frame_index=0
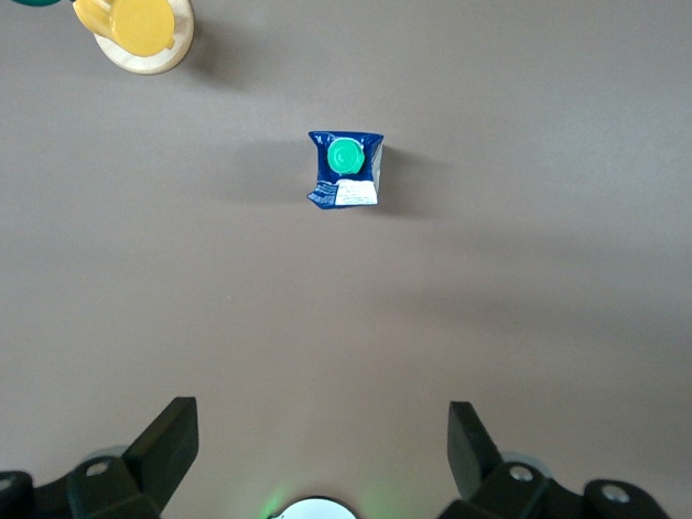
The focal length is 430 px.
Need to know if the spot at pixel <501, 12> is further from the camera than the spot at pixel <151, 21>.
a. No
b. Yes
b
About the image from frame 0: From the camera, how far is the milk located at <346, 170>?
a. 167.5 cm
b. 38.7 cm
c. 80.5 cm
b
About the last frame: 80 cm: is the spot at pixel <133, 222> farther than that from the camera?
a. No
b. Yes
a
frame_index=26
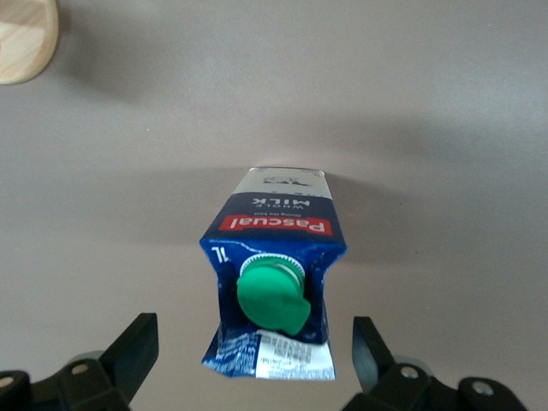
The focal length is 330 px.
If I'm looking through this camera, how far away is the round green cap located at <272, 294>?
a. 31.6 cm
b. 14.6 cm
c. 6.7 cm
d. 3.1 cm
b
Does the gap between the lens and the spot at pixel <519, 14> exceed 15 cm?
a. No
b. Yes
b
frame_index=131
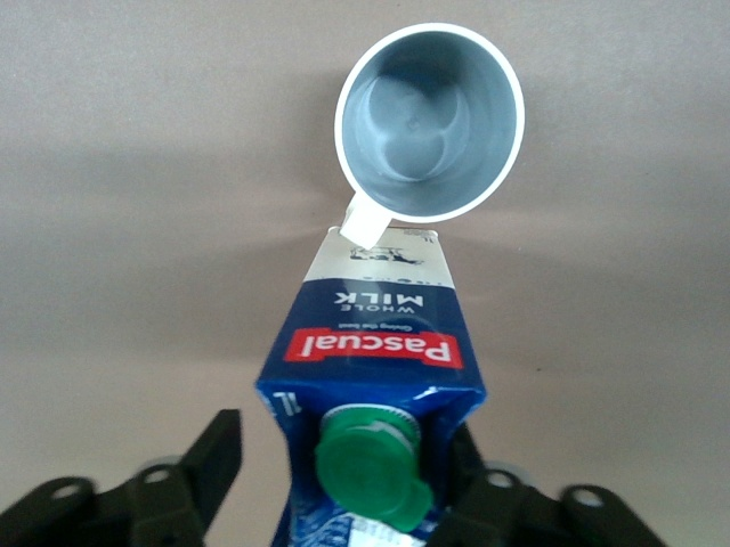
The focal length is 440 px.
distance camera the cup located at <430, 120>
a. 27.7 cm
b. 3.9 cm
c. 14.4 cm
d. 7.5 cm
a
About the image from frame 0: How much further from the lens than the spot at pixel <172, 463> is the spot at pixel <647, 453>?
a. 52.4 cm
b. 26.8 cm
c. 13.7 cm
a
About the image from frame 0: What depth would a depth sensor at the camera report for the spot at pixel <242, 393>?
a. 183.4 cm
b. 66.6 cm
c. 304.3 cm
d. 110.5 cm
b
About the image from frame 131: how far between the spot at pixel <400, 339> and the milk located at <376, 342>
0.8 cm
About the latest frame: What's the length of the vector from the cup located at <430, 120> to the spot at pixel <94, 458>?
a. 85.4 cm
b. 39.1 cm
b
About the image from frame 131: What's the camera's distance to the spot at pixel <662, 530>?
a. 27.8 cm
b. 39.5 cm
b
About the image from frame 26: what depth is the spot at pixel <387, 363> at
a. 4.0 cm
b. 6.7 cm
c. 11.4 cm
c
